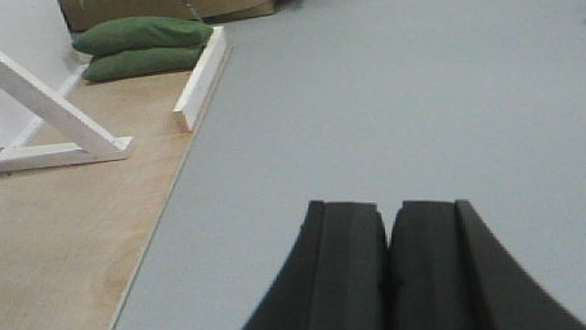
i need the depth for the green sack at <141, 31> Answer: Approx. 7.5 feet
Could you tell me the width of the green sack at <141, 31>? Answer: Approx. 0.4 feet
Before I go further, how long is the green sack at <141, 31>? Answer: Approx. 1.5 feet
